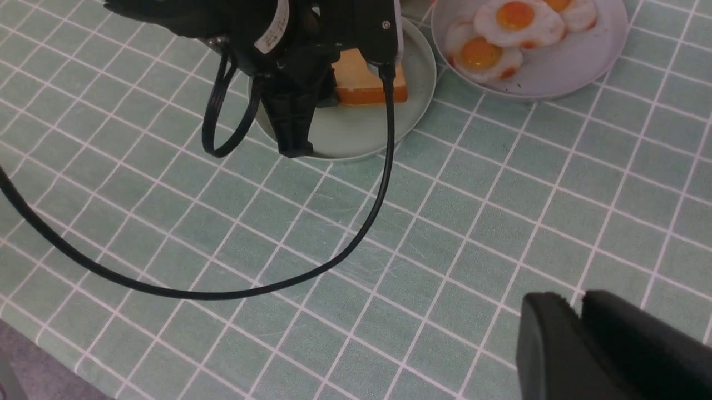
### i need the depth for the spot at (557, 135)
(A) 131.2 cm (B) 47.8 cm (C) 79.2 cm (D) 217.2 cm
B

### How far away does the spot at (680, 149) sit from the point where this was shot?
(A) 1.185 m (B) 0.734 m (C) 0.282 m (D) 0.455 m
D

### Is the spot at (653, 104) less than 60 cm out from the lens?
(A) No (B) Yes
B

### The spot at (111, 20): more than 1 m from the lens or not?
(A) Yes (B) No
B

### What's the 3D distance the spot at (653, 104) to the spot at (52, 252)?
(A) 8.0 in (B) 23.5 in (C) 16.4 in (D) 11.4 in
B

